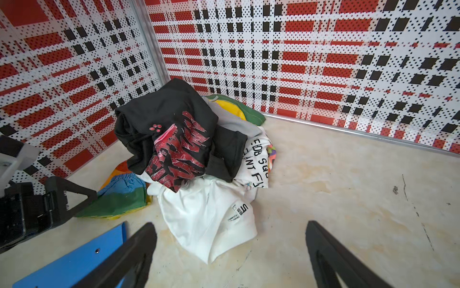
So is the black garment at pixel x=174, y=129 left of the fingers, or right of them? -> left
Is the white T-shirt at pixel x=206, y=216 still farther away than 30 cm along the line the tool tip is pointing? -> no
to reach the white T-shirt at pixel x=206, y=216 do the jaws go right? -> no
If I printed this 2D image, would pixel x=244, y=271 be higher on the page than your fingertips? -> no
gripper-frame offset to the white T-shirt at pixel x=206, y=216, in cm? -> left 4.3 cm / down 15.5 cm / forward 13.8 cm
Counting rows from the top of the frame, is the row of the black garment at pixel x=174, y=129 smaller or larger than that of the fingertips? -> smaller
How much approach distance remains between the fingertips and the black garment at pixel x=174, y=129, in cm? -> 17.0 cm
